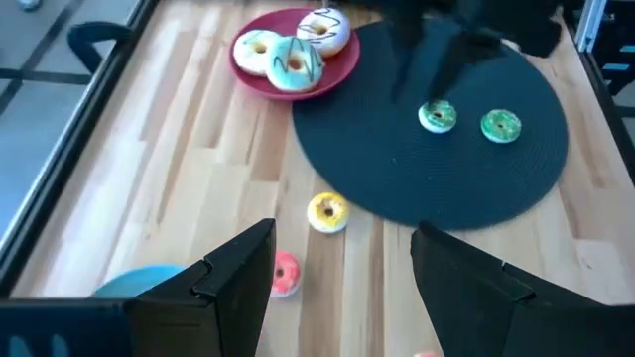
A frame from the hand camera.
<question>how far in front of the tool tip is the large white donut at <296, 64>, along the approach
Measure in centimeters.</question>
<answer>Approximately 37.9 centimetres.</answer>
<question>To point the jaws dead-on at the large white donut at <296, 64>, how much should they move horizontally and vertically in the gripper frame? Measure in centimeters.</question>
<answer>4.5 centimetres to the left and 5.6 centimetres up.</answer>
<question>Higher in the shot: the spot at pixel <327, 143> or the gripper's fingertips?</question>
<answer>The spot at pixel <327, 143>.</answer>
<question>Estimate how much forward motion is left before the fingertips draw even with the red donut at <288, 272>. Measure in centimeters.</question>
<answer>Approximately 19.1 centimetres.</answer>
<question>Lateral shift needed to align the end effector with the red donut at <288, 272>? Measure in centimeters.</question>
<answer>4.4 centimetres to the left.</answer>
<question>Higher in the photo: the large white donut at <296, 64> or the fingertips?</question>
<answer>The large white donut at <296, 64>.</answer>
